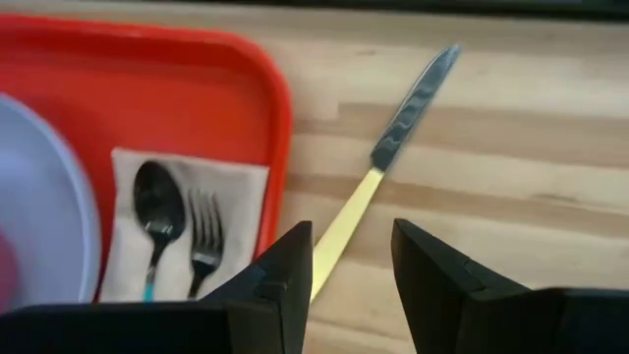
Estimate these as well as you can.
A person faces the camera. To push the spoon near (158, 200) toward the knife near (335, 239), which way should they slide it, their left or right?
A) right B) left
B
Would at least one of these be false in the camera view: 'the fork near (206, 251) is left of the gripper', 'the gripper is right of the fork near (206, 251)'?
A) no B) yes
A
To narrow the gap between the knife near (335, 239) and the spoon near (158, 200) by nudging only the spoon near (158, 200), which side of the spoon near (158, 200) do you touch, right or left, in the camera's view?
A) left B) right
A
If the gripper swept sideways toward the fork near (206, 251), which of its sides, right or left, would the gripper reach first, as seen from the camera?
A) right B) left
A
